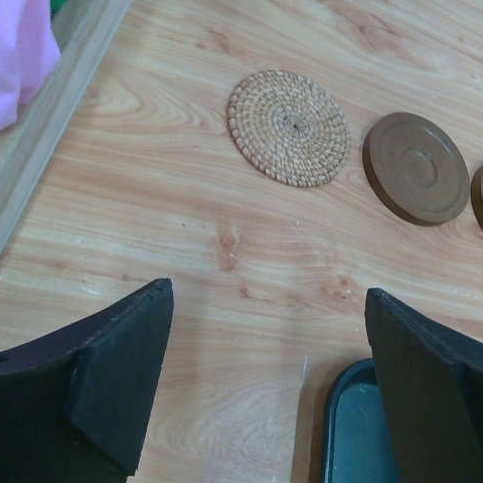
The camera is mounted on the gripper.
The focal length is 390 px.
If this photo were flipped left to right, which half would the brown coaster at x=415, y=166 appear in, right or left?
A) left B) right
A

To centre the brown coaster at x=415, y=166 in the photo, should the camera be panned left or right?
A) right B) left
A

